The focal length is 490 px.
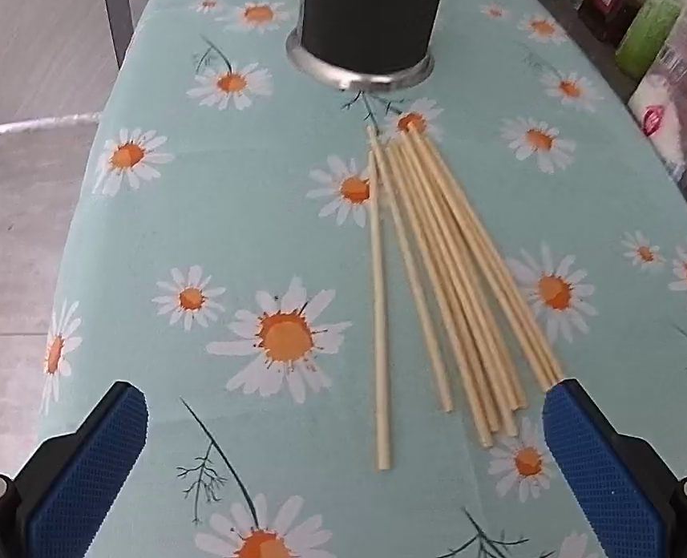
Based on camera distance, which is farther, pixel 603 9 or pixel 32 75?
pixel 32 75

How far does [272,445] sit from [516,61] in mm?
379

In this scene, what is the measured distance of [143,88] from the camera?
1.073 ft

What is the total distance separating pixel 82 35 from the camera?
1.202 m

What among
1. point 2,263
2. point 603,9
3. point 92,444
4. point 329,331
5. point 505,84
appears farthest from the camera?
point 2,263

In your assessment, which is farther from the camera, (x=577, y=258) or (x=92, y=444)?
(x=577, y=258)

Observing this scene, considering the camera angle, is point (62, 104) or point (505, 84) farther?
point (62, 104)

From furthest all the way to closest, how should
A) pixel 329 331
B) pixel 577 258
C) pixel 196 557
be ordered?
pixel 577 258
pixel 329 331
pixel 196 557

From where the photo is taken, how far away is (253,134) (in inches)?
12.27

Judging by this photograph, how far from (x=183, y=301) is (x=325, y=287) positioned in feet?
0.242

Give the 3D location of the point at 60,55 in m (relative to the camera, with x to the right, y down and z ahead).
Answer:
(-0.880, -0.674, 1.236)

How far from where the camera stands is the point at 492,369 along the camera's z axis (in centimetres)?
24.1

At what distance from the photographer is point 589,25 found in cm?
46.9

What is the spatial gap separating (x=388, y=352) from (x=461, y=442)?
0.057 metres

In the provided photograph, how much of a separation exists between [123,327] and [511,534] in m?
0.213

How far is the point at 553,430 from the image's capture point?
0.105 m

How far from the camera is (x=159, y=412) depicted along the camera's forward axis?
214 millimetres

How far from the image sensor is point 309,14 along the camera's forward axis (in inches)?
12.69

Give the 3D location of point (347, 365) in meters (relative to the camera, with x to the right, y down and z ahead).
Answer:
(0.002, 0.042, 0.237)

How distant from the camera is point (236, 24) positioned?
0.381 m

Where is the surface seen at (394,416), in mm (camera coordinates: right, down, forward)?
(24, 65, 226)

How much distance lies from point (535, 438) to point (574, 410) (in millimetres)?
147

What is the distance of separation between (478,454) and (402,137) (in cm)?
20.8
